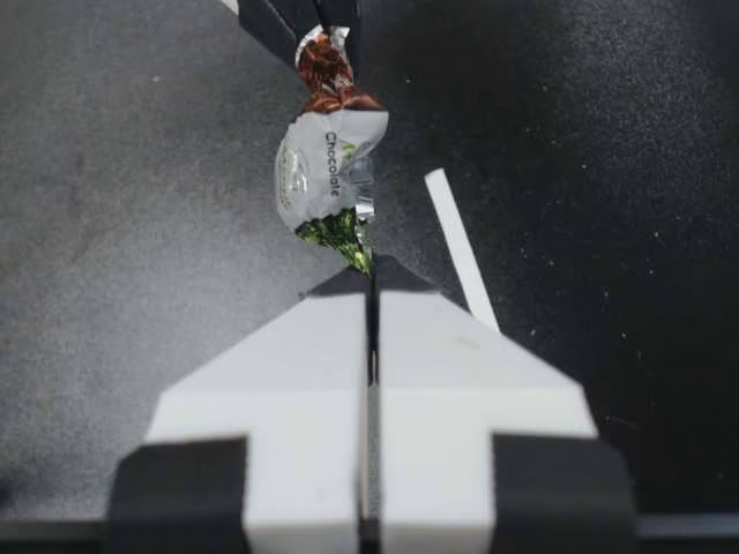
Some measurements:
Is point column 471, row 81 less than 49 cm out from the lens? -> Yep
Is the distance from the camera to point column 17, row 53 smaller than the distance from the camera to point column 489, row 67? -> Nope
i need the depth for point column 701, row 202
Answer in centimeters. Answer in a sentence. -> The depth is 29.8 cm.
